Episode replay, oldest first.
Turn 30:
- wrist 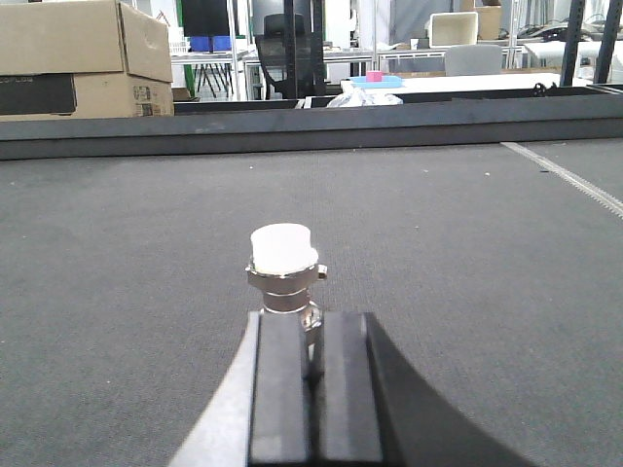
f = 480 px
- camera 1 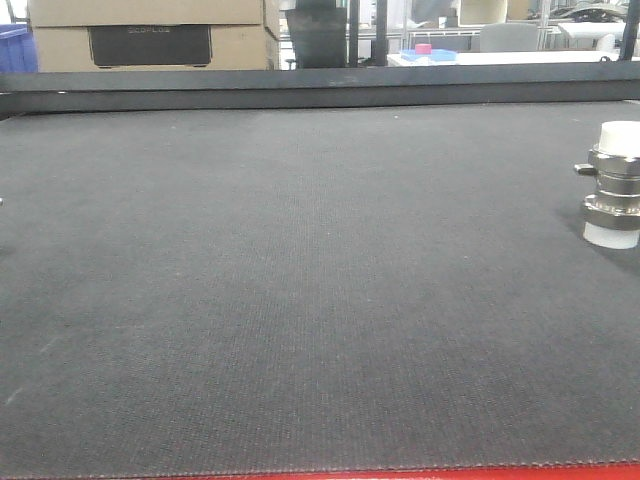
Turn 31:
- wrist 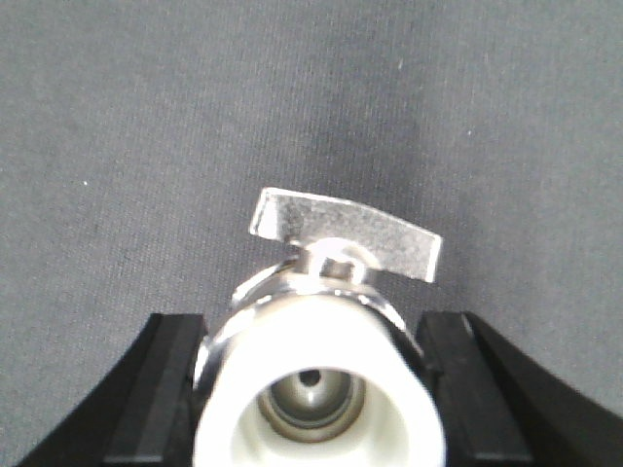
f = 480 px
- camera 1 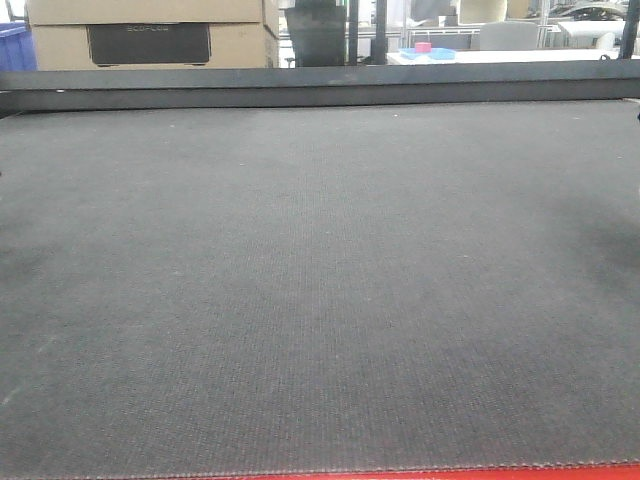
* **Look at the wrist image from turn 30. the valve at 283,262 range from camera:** 330 mm
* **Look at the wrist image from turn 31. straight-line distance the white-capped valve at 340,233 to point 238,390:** 47 mm
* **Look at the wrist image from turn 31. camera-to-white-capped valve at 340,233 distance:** 119 mm
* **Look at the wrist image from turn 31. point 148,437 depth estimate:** 76 mm
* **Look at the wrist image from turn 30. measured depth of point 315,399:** 85 mm
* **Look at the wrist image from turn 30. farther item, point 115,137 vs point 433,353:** point 115,137
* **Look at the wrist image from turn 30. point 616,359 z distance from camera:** 345 mm
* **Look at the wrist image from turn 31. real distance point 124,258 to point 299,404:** 173 mm
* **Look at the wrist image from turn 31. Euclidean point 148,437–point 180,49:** 242 mm
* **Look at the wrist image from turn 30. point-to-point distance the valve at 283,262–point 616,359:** 247 mm
